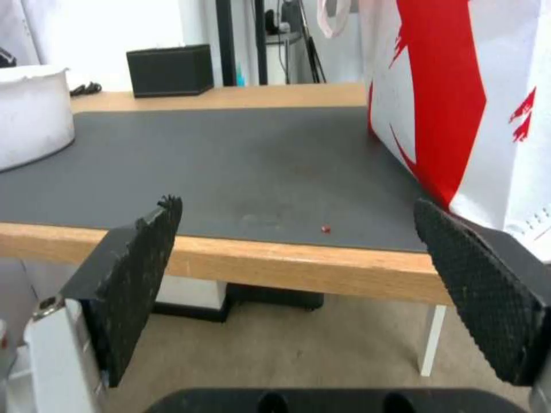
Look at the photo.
How long is the black tissue box, measured along its longest visible side? Measure in m. Roughly is fine. Just the number.

0.23

Compare the depth of the black tissue box and the white strap at [332, 30]. Which is farther?

black tissue box

Estimate the camera's range to the bag at [458, 69]. Measure in m. Roughly is fine. Just the number.

0.20

